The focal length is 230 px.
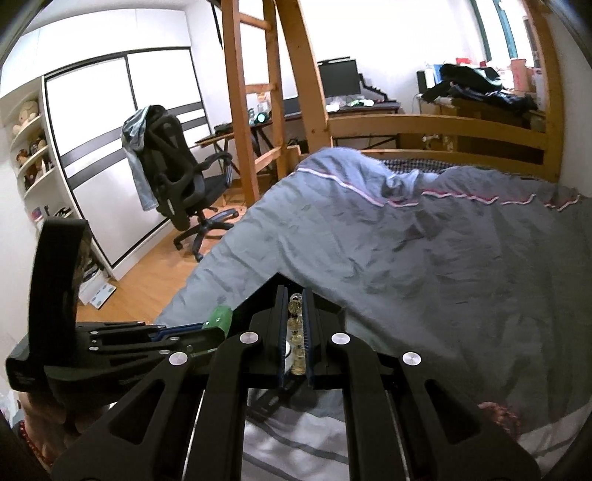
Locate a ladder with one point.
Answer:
(255, 93)

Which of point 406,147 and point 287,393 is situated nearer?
point 287,393

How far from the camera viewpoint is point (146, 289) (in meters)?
1.342

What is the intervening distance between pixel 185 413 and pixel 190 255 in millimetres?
1718

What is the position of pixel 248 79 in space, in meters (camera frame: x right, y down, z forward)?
(-0.487, -1.645, 1.902)

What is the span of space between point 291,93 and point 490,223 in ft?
6.765

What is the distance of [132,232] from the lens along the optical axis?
168.1 cm

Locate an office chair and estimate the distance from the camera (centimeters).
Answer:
(178, 174), 128.3 centimeters

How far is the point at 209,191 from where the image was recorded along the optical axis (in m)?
1.419

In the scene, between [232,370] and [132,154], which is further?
[132,154]

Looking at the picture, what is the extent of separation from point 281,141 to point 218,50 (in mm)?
2083

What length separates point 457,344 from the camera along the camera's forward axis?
21.2 cm

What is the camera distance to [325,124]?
2.676ft

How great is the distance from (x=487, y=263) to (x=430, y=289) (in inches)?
5.75

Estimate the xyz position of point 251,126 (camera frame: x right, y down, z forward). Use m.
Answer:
(-0.360, -0.916, 1.676)

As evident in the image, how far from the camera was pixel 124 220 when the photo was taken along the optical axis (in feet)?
5.230

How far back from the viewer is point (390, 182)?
0.573m

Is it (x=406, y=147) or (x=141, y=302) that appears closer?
(x=141, y=302)

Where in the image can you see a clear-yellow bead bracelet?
[297,351]

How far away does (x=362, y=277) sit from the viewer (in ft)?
1.188
